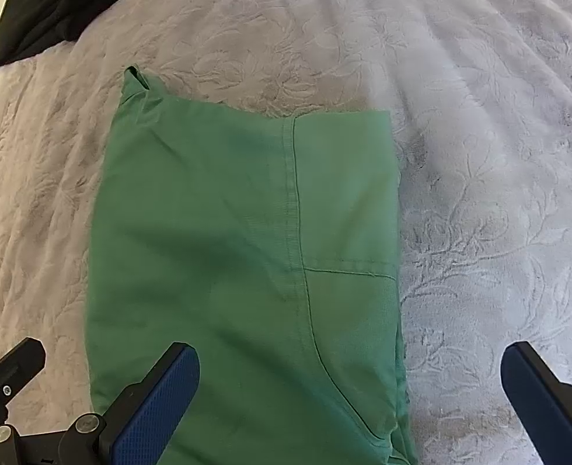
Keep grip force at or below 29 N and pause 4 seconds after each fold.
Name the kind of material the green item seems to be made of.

woven fabric

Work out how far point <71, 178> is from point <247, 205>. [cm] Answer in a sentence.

In the real scene, point <71, 178> and point <247, 205> are separated by 27.0 centimetres, point to point.

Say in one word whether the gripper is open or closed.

Open

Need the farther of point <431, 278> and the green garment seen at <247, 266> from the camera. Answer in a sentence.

Of point <431, 278> and the green garment seen at <247, 266>, the more remote from the camera is the green garment seen at <247, 266>.

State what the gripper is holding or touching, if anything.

The gripper doesn't appear to be holding anything.

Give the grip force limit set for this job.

29 N

